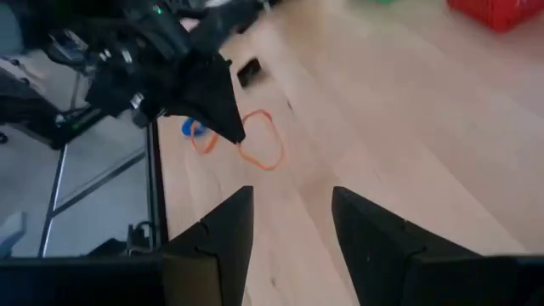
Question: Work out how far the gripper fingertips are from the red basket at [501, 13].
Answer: Something like 0.338 meters.

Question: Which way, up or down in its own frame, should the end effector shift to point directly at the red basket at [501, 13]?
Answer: Move the gripper up.

